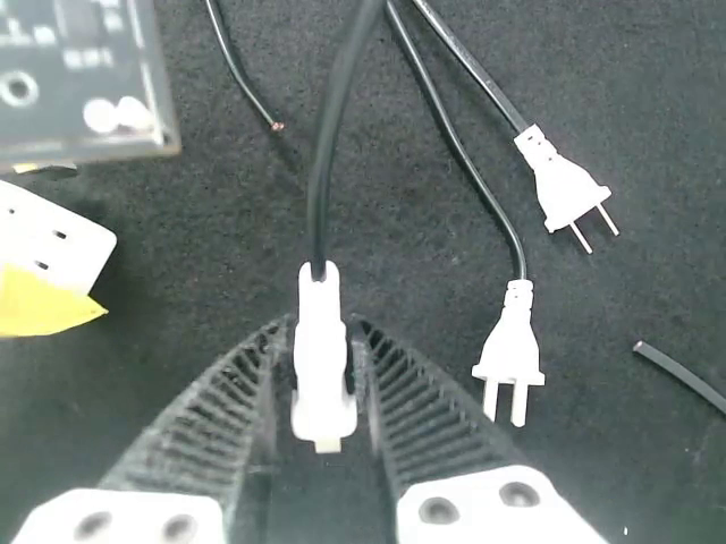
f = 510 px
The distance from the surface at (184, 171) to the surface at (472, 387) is 137 millimeters.
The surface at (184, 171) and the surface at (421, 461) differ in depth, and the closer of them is the surface at (421, 461).
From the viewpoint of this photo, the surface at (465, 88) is 208 millimeters away.
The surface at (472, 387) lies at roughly 191 millimeters from the camera.
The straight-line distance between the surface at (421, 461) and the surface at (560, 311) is 128 millimeters.
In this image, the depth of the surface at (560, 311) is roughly 195 millimeters.
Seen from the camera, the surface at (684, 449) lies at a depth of 189 millimeters.
